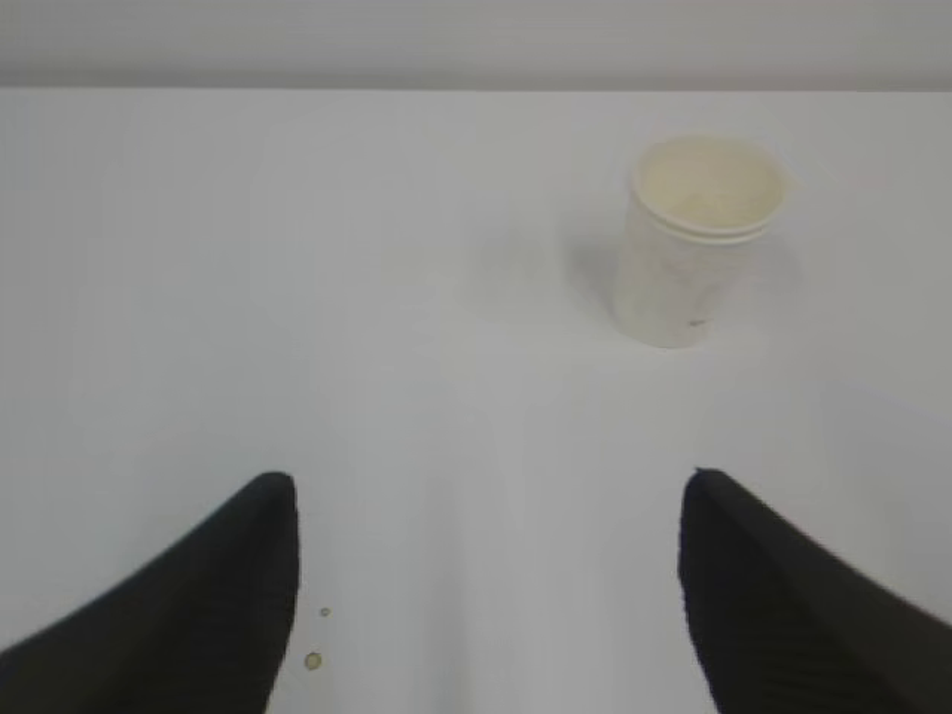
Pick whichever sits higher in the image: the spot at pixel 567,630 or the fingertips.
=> The fingertips are higher in the image.
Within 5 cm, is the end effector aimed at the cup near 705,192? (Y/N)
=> N
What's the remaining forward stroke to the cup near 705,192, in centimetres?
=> 27.3 cm along the approach axis.
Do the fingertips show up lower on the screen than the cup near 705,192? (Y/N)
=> Y.
